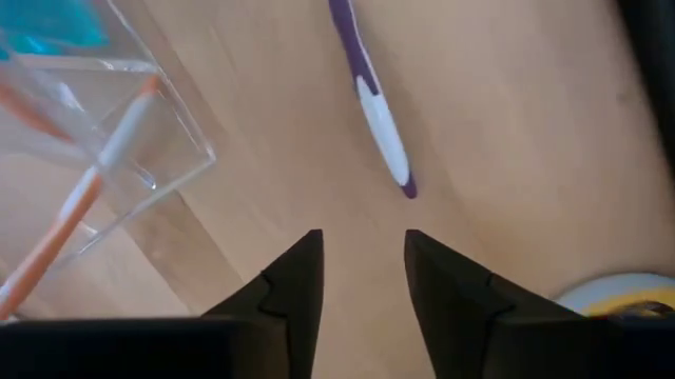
- the purple-handled toothbrush distance (gripper tips): 94 millimetres
